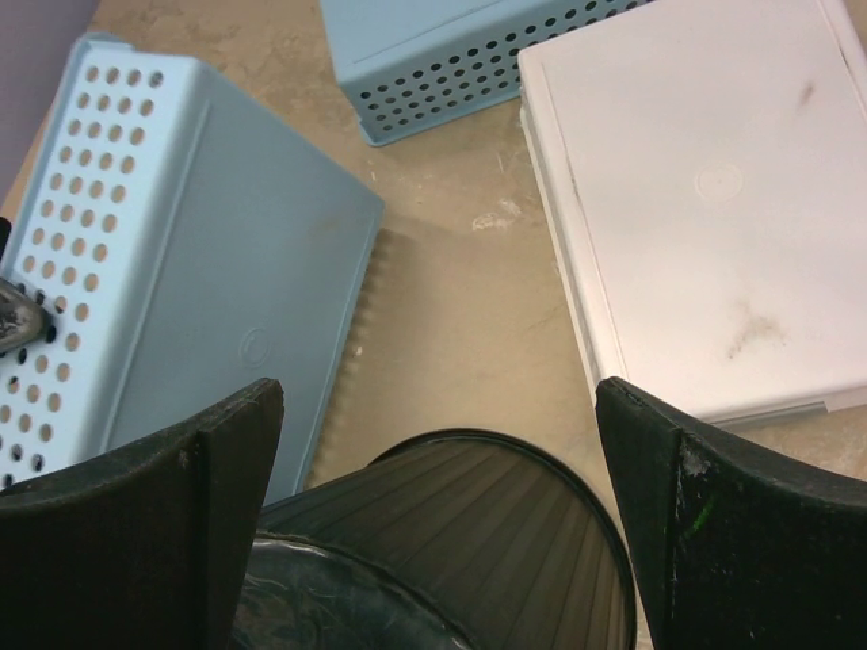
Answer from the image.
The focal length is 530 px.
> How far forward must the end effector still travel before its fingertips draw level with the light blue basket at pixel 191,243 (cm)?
12.3
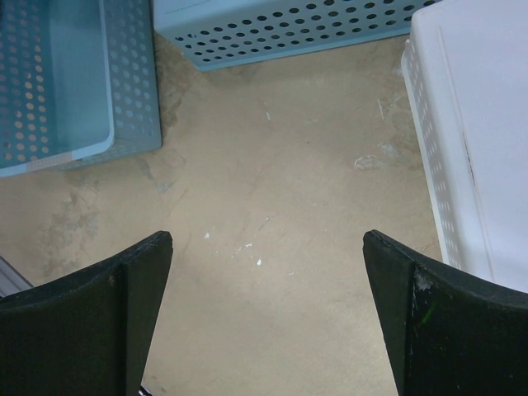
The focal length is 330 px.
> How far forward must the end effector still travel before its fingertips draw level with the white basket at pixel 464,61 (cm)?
11.5
